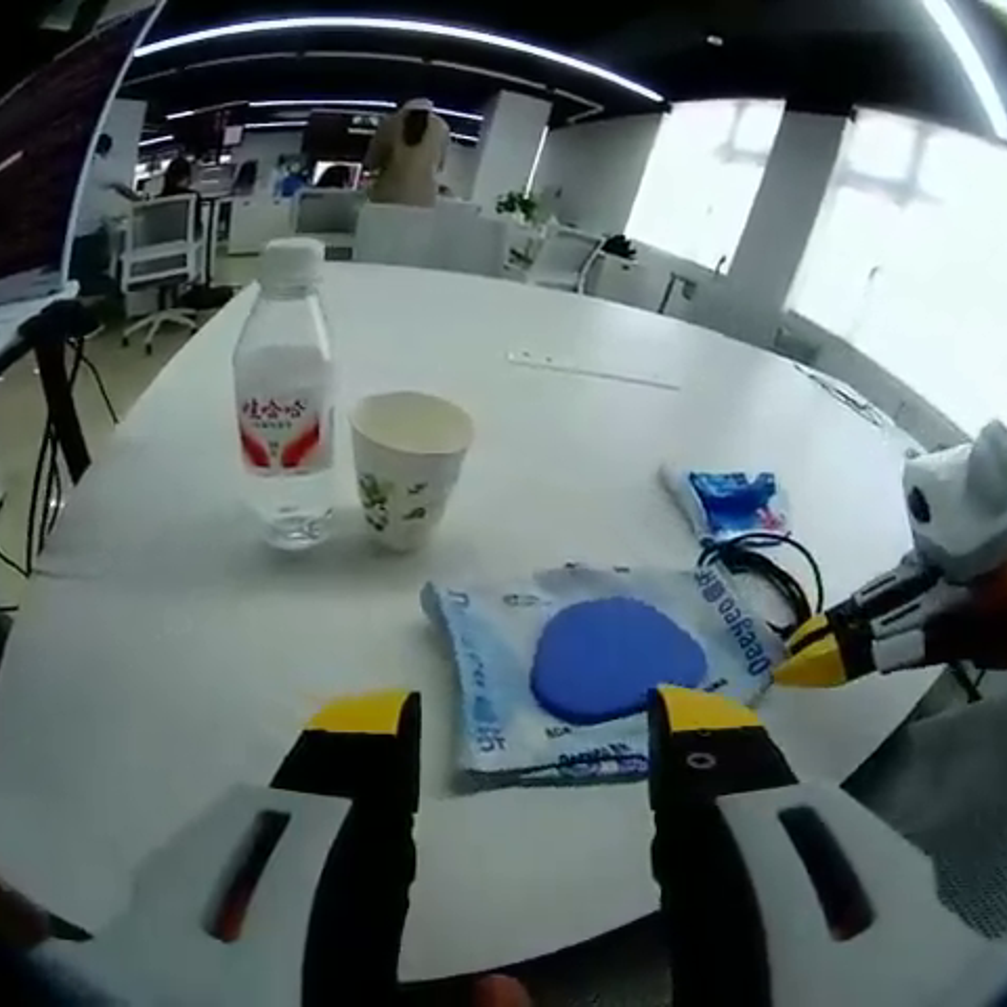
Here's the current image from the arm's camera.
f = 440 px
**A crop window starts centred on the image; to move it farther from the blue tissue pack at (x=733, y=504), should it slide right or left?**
Left.

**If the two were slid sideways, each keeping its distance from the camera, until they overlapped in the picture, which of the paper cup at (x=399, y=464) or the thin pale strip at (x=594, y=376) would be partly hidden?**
The thin pale strip.

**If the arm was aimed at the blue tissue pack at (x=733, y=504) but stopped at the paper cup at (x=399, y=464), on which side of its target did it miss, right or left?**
Left.

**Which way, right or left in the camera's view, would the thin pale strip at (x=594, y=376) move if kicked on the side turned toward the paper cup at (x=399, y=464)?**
Right.

